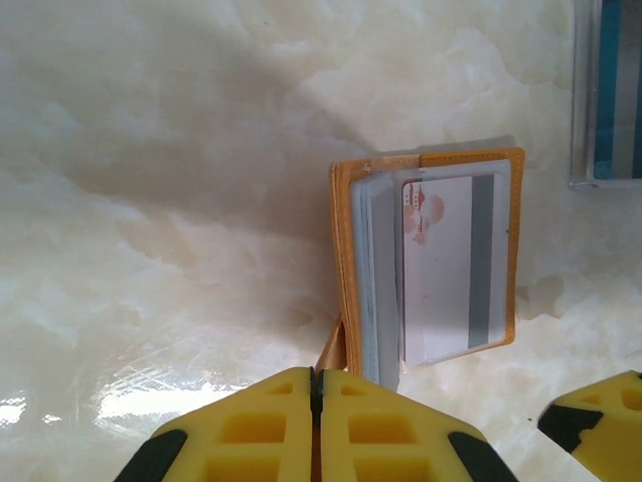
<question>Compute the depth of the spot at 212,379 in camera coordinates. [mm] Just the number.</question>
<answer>159</answer>
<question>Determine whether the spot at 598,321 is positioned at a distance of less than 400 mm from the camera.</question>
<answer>Yes.</answer>
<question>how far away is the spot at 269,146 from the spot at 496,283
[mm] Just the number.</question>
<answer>129</answer>
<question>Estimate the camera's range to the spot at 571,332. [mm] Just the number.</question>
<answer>245</answer>
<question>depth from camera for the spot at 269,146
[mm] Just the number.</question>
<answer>153</answer>
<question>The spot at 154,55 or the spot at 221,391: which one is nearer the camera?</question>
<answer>spot at 154,55</answer>
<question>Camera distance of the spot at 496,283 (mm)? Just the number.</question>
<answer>197</answer>
